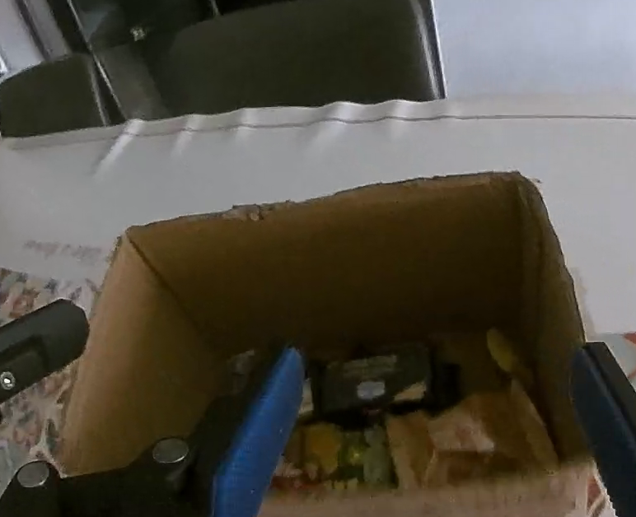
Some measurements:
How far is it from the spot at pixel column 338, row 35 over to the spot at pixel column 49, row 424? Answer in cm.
Estimated: 52.9 cm.
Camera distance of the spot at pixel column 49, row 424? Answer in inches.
Close to 16.2 in.
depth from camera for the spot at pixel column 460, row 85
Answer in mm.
The camera is 1327 mm from the spot at pixel column 460, row 85.
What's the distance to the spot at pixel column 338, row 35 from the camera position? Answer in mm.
Close to 573 mm.
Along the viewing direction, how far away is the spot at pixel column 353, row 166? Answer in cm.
Depth: 50.6 cm.
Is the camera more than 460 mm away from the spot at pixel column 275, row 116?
yes
